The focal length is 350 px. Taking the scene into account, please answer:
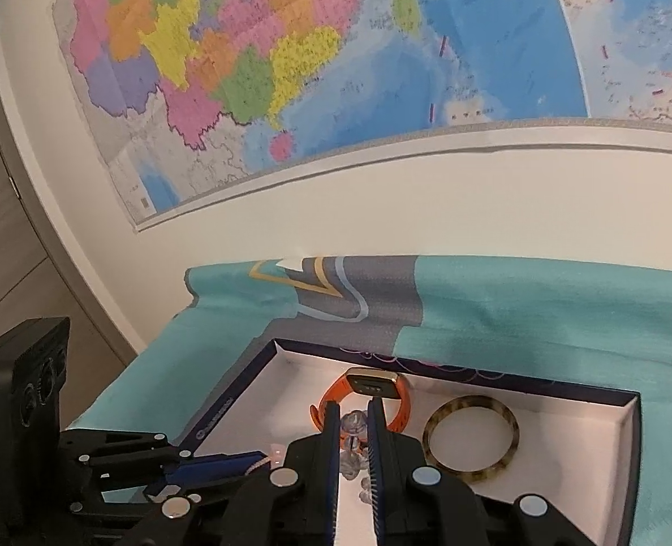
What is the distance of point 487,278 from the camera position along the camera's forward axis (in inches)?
10.71

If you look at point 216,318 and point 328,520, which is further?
point 216,318

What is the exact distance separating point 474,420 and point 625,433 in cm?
10.3

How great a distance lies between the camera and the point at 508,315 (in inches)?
10.56

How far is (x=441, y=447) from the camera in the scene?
191 millimetres

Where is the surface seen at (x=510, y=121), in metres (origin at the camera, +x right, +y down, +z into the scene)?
(0.122, -0.114, 0.210)

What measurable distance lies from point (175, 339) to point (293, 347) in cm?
26.2

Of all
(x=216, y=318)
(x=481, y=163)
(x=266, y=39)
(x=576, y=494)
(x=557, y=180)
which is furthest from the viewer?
(x=216, y=318)

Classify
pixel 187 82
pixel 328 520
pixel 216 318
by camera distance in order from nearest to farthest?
pixel 328 520 → pixel 187 82 → pixel 216 318

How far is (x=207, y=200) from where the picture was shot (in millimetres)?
465

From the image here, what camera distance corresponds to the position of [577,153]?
0.629 ft

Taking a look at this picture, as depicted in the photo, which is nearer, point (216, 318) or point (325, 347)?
point (325, 347)

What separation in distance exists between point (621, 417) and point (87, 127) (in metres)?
0.911

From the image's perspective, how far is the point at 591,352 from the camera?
200 mm

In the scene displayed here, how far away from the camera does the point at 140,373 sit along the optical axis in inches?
16.54

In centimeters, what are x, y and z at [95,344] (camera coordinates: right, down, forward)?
(-100.4, 25.3, 116.5)

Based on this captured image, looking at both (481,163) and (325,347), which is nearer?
(481,163)

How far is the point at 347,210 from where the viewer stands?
1.130 feet

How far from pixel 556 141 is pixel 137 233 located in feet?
2.500

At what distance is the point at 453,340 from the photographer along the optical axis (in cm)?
26.8

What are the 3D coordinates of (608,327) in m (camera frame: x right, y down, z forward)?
(0.217, 0.035, 0.211)

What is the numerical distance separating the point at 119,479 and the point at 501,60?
356 mm

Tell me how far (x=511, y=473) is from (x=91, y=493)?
0.755 ft
